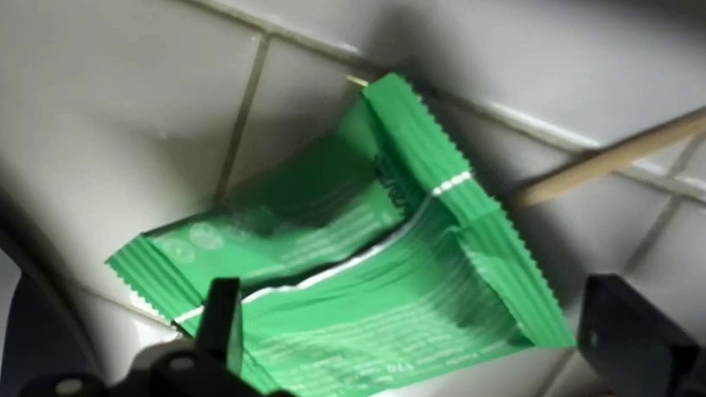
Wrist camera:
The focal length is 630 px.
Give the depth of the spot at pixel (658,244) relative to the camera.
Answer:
166 mm from the camera.
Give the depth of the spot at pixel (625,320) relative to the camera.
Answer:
143 mm from the camera.
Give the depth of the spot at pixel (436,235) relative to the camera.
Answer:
160 mm from the camera.
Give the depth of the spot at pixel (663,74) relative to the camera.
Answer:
151 mm from the camera.
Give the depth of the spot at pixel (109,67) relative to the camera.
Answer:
175 mm from the camera.
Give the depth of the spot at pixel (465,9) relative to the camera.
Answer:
153 mm from the camera.
